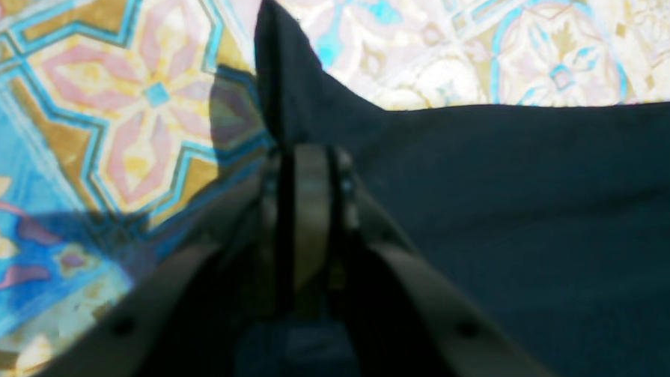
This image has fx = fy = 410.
Depth comparison of the spot at (504, 147) and the spot at (267, 1): the farther is the spot at (504, 147).
The distance from the camera to the black cloth at pixel (567, 225) comes out to 0.207 metres.
The distance from the camera to the spot at (395, 18) comes out to 0.186 metres.
